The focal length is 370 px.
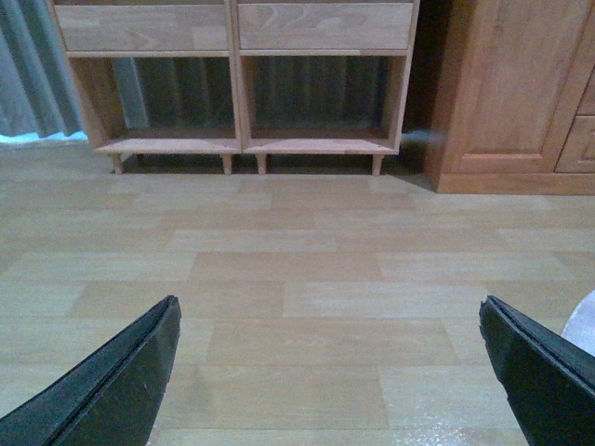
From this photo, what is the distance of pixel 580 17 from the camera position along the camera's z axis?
102.0cm

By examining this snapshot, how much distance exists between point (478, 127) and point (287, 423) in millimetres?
1059

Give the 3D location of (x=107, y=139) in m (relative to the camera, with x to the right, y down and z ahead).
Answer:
(-0.774, -0.356, 1.498)

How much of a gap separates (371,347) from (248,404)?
0.264 meters

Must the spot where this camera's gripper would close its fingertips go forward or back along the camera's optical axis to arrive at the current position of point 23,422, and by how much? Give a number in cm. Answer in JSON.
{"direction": "back", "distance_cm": 3.9}

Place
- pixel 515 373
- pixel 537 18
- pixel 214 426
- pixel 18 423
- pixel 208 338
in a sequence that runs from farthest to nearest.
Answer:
pixel 537 18
pixel 208 338
pixel 214 426
pixel 515 373
pixel 18 423

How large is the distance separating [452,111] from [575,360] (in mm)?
1258

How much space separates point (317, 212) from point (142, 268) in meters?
0.548

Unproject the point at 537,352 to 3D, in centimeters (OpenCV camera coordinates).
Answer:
(5.2, 2.7, 7.9)

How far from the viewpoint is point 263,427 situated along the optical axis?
1.988 feet

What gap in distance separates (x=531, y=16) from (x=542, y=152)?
0.431 meters

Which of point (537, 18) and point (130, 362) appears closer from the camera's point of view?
point (130, 362)

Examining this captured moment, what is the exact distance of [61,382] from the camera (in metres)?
0.068

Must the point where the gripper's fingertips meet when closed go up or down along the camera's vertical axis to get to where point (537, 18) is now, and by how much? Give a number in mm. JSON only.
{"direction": "up", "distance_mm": 608}

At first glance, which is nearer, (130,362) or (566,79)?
(130,362)

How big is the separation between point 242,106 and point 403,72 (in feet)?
1.889

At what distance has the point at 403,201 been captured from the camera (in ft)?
4.148

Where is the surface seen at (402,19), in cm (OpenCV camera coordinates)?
(32.1, -64.0, 112.7)

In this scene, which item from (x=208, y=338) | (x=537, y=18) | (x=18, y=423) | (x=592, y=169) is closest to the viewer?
(x=18, y=423)

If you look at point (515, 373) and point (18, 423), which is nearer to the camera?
point (18, 423)

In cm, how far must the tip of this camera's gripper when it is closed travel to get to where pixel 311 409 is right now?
60.8

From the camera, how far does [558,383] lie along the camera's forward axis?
0.075m

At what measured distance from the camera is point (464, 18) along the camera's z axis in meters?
1.074

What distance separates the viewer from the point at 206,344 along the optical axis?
0.753 meters

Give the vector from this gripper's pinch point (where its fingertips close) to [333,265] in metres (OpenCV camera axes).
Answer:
(0.086, 0.077, 0.871)

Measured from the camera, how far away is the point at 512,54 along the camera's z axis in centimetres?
107.4

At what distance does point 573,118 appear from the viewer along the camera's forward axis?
1.163 metres
